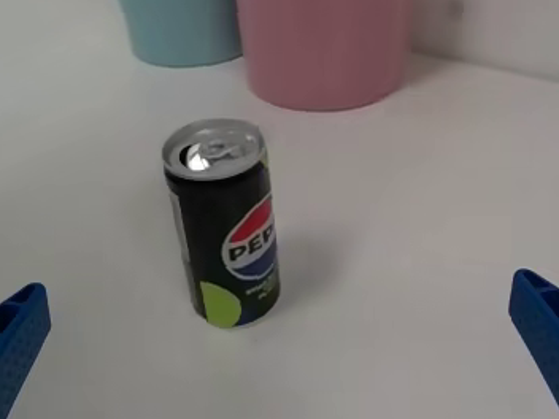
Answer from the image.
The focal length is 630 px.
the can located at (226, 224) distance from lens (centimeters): 30
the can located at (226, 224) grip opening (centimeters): 5
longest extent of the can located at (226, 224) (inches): 4
